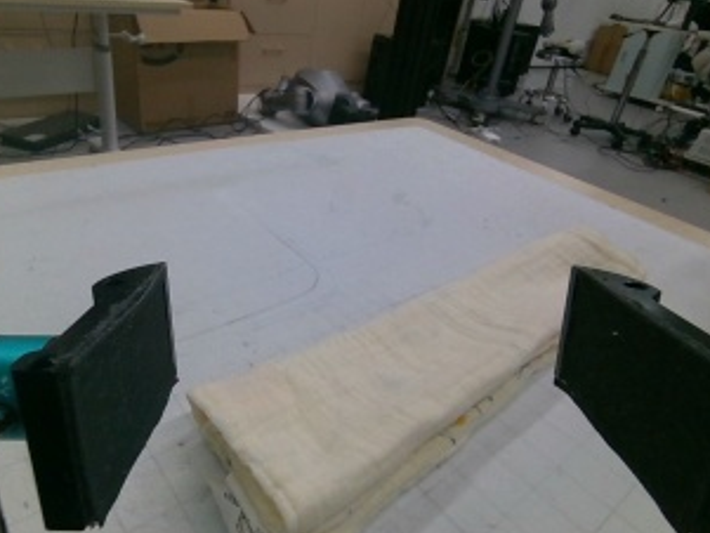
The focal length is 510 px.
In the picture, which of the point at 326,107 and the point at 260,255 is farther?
the point at 326,107

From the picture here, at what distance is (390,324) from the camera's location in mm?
259

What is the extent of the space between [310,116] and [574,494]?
256.0 centimetres

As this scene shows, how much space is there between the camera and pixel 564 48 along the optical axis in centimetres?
412.6

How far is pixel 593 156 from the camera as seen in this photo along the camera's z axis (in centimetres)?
315.8

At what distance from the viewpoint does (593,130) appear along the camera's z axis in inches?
145.31

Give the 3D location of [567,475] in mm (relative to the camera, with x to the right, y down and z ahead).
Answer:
(88, 88, 220)

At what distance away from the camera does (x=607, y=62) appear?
427.8cm

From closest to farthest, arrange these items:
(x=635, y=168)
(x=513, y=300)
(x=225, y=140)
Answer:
1. (x=513, y=300)
2. (x=225, y=140)
3. (x=635, y=168)

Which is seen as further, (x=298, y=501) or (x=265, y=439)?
(x=265, y=439)

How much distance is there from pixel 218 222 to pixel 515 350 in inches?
8.42

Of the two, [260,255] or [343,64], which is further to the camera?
[343,64]

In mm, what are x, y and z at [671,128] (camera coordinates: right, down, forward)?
(2145, -941, 3646)

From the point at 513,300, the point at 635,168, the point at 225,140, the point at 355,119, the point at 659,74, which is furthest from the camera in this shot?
the point at 659,74

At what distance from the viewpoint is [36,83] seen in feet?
5.315

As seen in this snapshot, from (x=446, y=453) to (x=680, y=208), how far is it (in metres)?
2.878

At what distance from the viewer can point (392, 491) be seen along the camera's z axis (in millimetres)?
194

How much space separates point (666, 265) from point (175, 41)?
2.218 meters

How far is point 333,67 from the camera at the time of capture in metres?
3.280

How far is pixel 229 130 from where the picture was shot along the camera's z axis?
249.2 cm

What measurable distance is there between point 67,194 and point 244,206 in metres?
0.127

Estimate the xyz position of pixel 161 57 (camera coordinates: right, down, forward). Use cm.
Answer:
(-84.7, -91.3, 217.6)

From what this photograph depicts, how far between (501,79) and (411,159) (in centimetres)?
377.4
